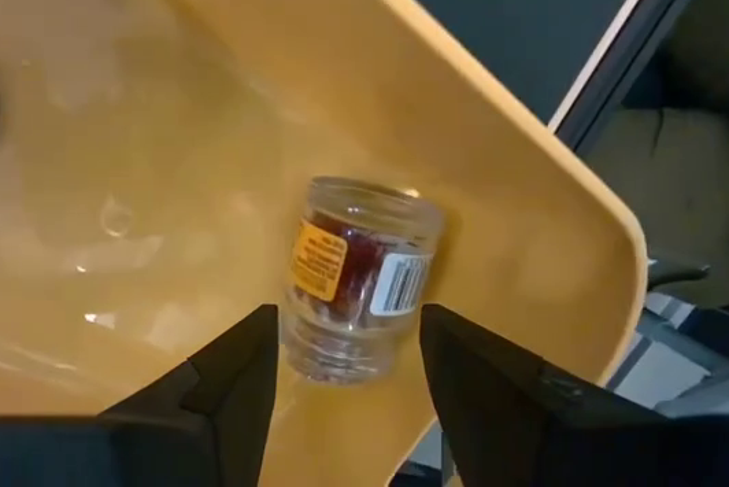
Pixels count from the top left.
Q1. Tell me how to nudge the arm so it's aiming right at the yellow bin at pixel x=184, y=144. Measure in centimetres. Roughly is fine. Say it as you would aloud.
A1. left five centimetres, up four centimetres

Q2. After a 9.2 centimetres push forward along its pointing axis, is the end effector still shy of the yellow bin at pixel x=184, y=144? Reply YES or NO.
A2. NO

